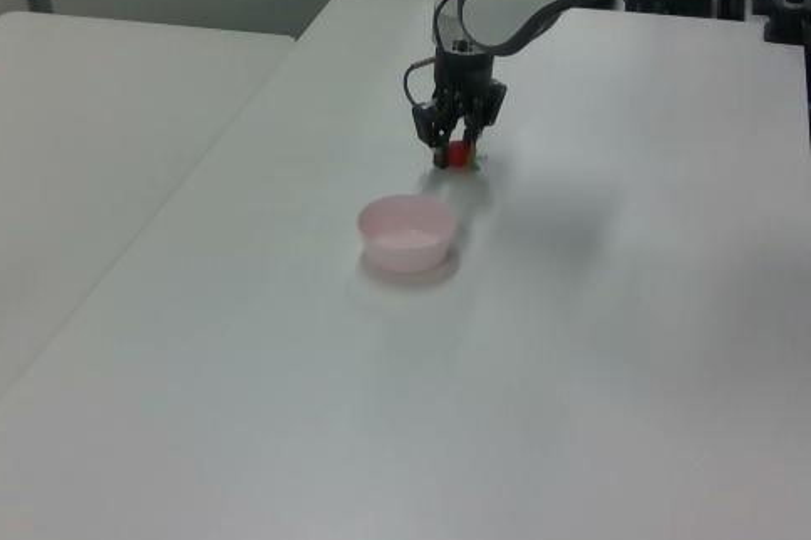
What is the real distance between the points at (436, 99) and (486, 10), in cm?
23.0
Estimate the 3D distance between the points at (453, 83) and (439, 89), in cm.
2.5
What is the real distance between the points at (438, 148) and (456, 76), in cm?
11.5
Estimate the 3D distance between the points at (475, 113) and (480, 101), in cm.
1.9
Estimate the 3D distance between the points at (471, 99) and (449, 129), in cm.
4.8
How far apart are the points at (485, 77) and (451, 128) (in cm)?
8.2
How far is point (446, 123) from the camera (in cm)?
134.5
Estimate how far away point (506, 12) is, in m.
1.087
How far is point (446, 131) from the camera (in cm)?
134.4
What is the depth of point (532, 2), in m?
1.072
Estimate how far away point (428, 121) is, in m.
1.316
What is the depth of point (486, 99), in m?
1.375
